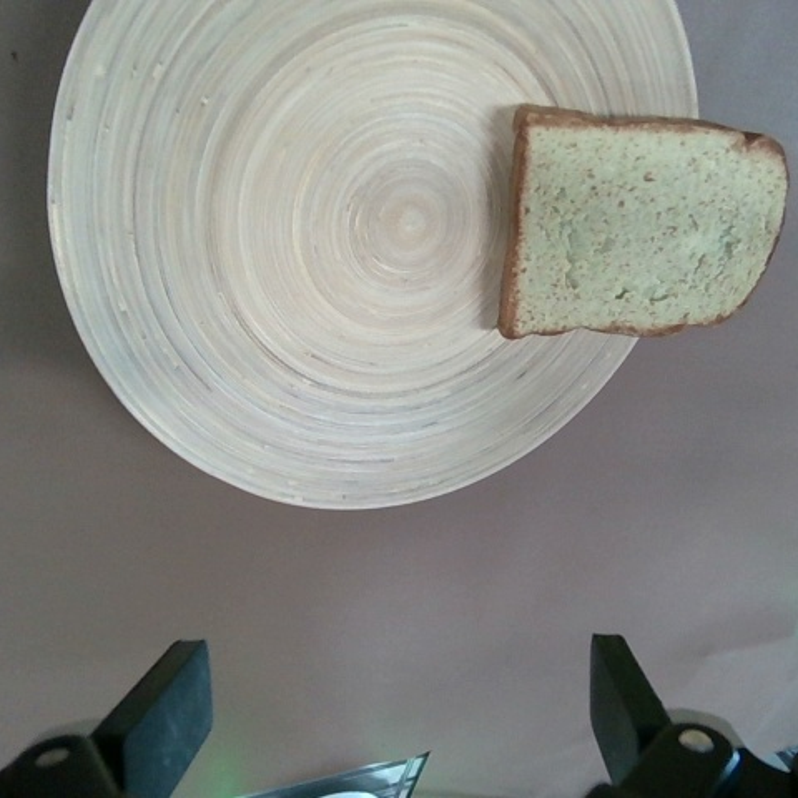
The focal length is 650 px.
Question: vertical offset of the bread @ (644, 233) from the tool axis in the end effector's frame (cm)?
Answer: 13.5 cm up

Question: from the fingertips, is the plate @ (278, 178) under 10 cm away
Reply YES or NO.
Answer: NO

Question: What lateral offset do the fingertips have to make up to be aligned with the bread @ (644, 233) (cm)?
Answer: 11.2 cm right

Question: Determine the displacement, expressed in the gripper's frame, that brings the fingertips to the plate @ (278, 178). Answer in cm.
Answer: 6.2 cm left; 15.1 cm up; 13.0 cm forward

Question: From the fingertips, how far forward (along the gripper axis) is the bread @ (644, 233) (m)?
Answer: Around 0.175 m

